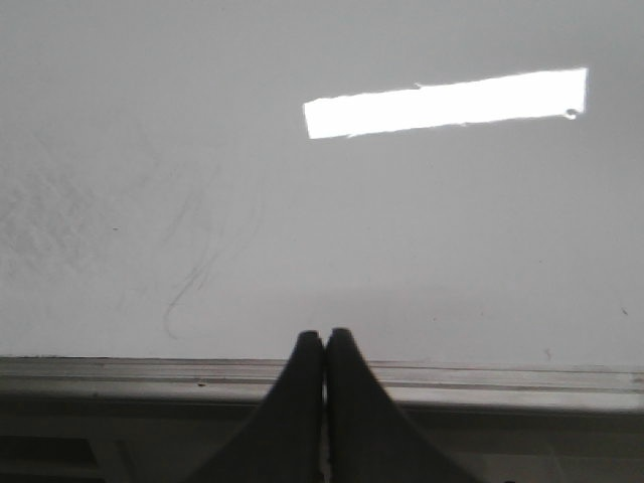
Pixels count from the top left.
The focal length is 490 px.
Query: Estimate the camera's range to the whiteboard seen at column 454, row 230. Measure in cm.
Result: 23.4 cm.
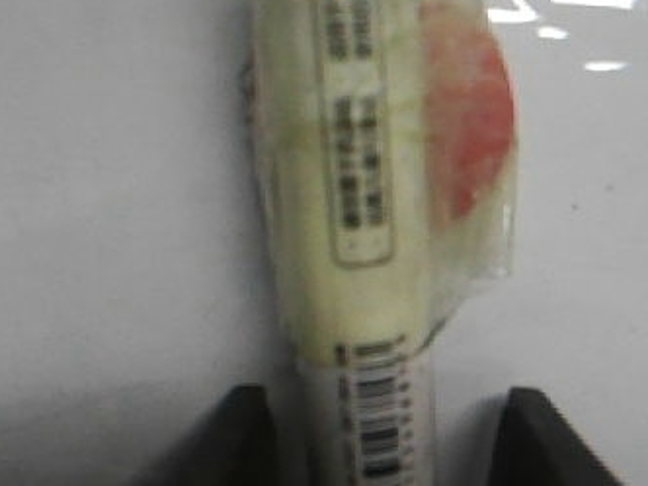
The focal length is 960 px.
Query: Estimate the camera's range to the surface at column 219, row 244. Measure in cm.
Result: 11.6 cm.
